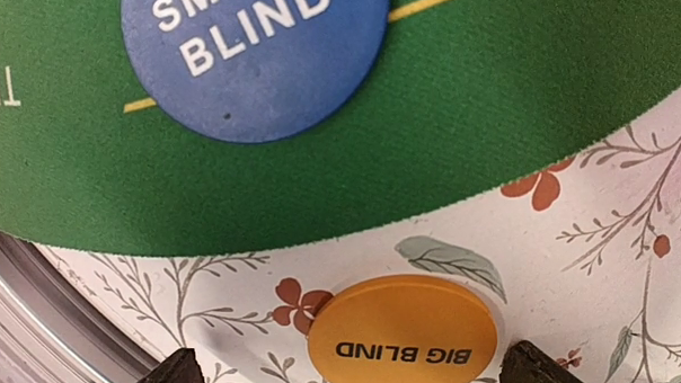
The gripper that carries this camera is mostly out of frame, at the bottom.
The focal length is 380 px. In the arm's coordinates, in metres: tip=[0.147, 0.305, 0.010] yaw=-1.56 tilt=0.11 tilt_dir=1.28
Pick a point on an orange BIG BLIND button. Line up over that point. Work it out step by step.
Orange BIG BLIND button: pixel (407, 337)
Where the gripper would land: (353, 370)
Gap right in the image ≈ 0.013 m
Gap up in the image ≈ 0.014 m
Image right, in the arm's axes = (cos(yaw), sin(yaw)) = (cos(-1.56), sin(-1.56)) = (0.011, -1.000)
Image up, in the arm's axes = (-sin(yaw), cos(yaw)) = (1.000, 0.011)
Move = gap right · image right + gap up · image up = 0.013 · (0.011, -1.000) + 0.014 · (1.000, 0.011) = (0.014, -0.013) m
Goal = tip + move = (0.147, 0.305) + (0.014, -0.013) = (0.161, 0.292) m
Length of the move = √(0.014² + (-0.013)²) = 0.019 m
Lined up before the move (within 0.02 m)? 0.019 < 0.02, so yes
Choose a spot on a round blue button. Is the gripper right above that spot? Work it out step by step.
Round blue button: pixel (254, 10)
Where the gripper would land: (353, 370)
Gap right in the image ≈ -0.014 m
Gap up in the image ≈ 0.087 m
Image right, in the arm's axes = (cos(yaw), sin(yaw)) = (cos(-1.56), sin(-1.56)) = (0.011, -1.000)
Image up, in the arm's axes = (-sin(yaw), cos(yaw)) = (1.000, 0.011)
Move = gap right · image right + gap up · image up = -0.014 · (0.011, -1.000) + 0.087 · (1.000, 0.011) = (0.087, 0.015) m
Goal = tip + move = (0.147, 0.305) + (0.087, 0.015) = (0.234, 0.320) m
Length of the move = √(0.087² + 0.015²) = 0.088 m
Lined up (within 0.02 m)? 0.088 ≥ 0.02, so no
